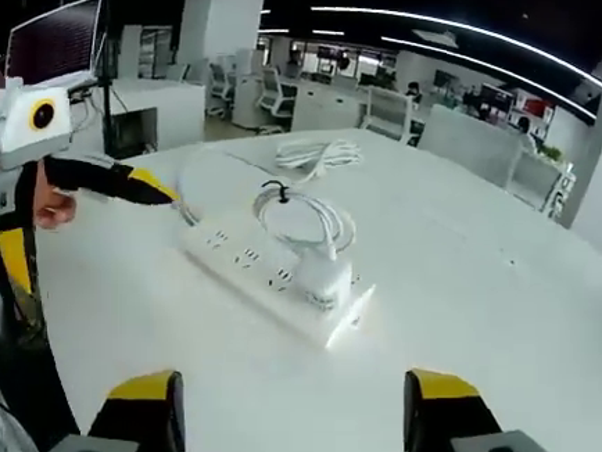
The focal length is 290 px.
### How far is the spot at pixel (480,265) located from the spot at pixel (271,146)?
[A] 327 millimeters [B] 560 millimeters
B

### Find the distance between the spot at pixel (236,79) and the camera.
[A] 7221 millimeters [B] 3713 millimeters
B

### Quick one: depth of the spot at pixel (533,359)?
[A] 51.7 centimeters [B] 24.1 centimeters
B

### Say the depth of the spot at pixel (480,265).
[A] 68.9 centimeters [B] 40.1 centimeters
B

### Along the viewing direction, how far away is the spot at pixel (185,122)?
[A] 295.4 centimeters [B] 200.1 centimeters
B

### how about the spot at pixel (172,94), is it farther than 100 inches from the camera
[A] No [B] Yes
A

